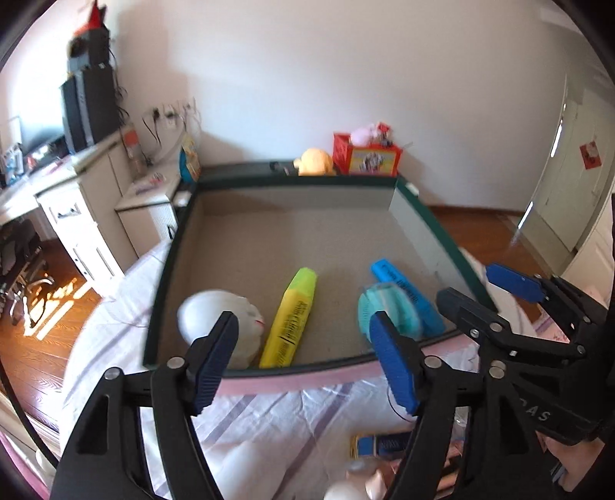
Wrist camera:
Input: Could you tell me how far apart point (250,385) and point (345,249) really are? (in cm)
Output: roughly 18.7 centimetres
Input: How far from the camera would you say point (345,249) is? (in cm)
Output: Somewhere near 27.1 centimetres.
Input: Does point (250,385) lie farther from the camera than point (163,157)?
Output: no
Input: Tell me the distance between point (317,164) and point (423,89). (in cm)
Output: Close to 88.2 centimetres.
Input: Determine the additional camera distance of point (423,89) over point (286,430). (in cm)
Output: About 89.3 centimetres.
Input: Relative to the camera, is point (317,164) nearer than point (392,171)?
Output: yes
